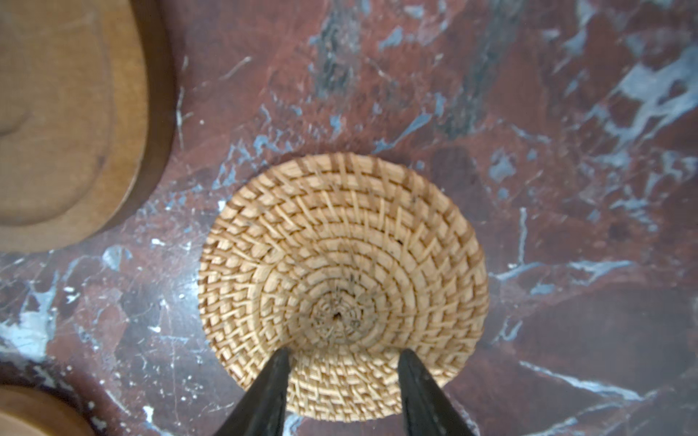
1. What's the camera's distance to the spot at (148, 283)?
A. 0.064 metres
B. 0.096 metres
B
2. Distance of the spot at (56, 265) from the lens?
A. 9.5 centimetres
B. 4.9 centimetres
A
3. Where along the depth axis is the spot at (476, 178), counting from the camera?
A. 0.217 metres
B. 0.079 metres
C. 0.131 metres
B
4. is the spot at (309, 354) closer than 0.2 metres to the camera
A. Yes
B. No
A
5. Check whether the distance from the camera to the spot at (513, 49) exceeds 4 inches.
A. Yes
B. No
B
